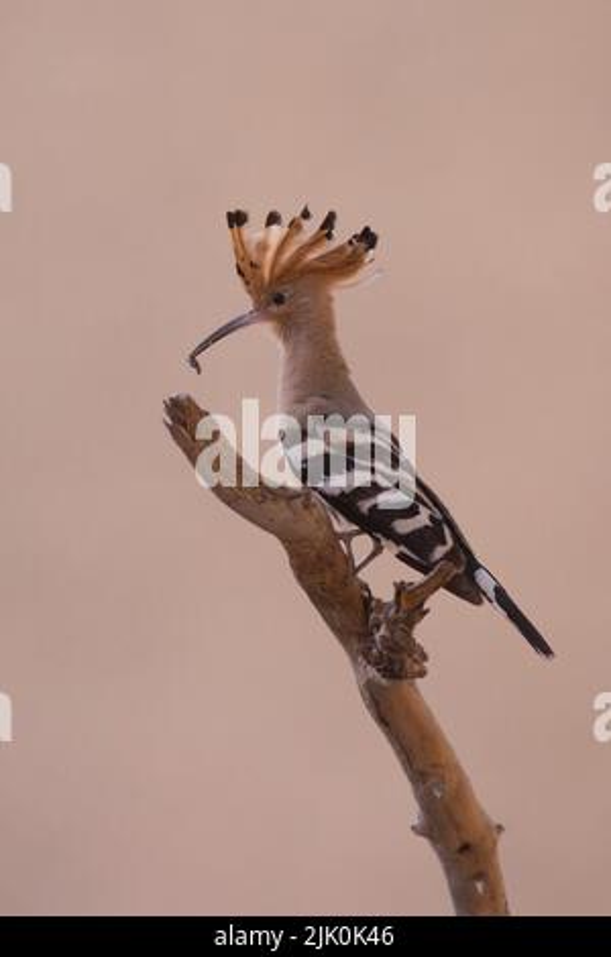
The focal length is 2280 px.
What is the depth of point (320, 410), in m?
1.138
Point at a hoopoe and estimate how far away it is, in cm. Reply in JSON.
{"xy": [332, 393], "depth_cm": 115.6}
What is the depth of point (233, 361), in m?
1.535
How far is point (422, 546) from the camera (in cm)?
109.0
